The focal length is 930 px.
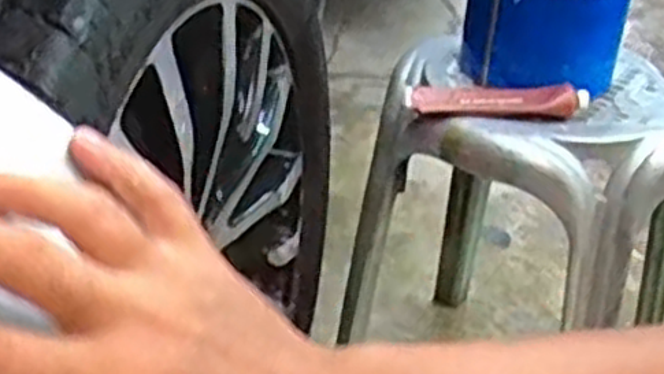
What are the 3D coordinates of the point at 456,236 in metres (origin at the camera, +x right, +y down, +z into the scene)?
(0.176, 0.069, 1.303)

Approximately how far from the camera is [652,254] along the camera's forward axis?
1.106m

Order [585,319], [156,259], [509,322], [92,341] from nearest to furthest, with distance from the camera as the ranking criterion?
[92,341], [156,259], [585,319], [509,322]

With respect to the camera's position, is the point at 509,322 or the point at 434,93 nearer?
the point at 434,93

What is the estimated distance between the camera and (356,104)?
1.997m

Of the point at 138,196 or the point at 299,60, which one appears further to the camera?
the point at 299,60

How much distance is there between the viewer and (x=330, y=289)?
1.392 m

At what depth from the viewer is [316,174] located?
3.373 ft

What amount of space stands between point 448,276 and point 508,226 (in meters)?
0.227

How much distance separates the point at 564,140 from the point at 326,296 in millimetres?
615

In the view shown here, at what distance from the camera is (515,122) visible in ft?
2.793

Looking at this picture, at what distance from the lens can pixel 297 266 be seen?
104.4 cm

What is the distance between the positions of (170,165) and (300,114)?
1.018 feet

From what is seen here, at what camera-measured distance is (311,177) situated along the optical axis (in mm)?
1023

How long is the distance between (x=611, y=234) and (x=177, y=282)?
611mm

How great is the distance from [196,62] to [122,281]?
0.441 meters

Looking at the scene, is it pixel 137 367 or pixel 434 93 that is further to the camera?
pixel 434 93

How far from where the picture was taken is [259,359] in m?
0.342

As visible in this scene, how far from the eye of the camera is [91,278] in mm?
314

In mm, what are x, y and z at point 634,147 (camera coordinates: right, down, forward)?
(297, -39, 897)

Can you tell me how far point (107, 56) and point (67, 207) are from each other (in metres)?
0.231

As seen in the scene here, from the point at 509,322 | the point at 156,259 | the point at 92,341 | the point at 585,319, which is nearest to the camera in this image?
the point at 92,341

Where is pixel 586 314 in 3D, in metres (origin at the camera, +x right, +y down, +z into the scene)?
(0.244, 0.122, 0.876)
